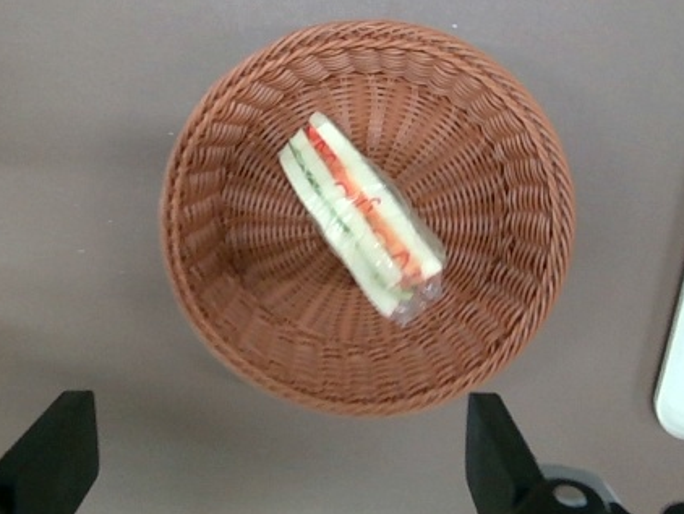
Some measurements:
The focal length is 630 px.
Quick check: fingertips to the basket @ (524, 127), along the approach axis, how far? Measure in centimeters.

27.4 centimeters

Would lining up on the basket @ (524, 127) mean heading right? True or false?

true

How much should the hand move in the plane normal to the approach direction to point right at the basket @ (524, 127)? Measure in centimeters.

14.3 centimeters to the right, 5.7 centimeters up

